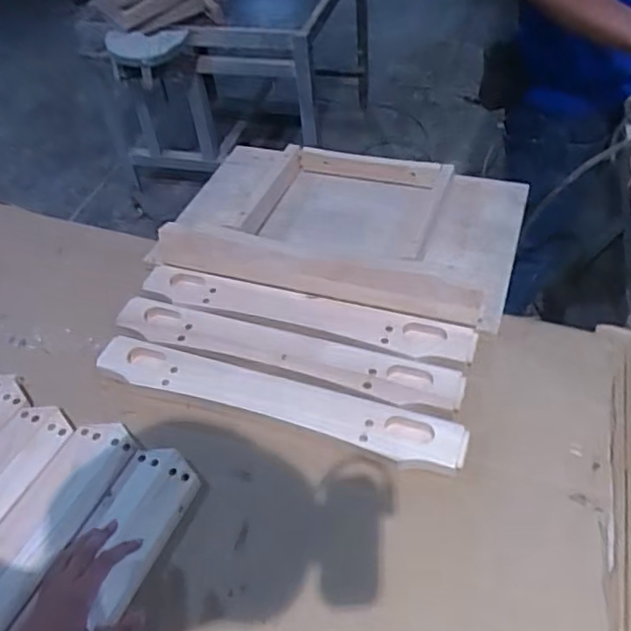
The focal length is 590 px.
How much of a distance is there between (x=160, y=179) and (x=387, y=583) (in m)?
2.474

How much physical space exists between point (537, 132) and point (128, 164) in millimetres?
2022

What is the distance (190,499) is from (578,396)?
488mm

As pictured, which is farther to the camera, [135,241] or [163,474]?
[135,241]

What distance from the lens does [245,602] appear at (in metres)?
0.615

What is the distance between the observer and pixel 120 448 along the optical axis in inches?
28.97

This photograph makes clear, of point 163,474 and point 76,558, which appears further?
point 163,474

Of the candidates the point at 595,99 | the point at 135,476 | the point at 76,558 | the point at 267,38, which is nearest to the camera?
the point at 76,558

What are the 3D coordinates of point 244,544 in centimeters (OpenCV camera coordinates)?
(-7.9, 25.2, 65.5)

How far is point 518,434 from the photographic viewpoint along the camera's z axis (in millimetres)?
724

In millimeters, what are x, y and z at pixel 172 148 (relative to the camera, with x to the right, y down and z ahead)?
(-667, -782, 2770)

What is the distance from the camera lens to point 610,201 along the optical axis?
4.187 feet

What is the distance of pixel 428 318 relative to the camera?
2.700ft

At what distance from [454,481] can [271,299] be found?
1.201ft

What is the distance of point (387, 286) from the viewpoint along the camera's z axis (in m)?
0.828

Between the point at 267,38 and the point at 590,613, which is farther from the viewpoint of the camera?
the point at 267,38

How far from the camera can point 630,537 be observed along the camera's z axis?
0.716 metres

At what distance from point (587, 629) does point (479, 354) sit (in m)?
0.341

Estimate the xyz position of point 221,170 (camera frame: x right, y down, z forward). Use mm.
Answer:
(-187, -288, 1183)

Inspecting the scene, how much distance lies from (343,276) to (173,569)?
0.434 metres

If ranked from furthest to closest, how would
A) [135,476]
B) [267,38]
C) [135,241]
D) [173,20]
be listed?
1. [173,20]
2. [267,38]
3. [135,241]
4. [135,476]

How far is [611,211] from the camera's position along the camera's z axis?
1291 millimetres

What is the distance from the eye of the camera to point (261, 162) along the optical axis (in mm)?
1177
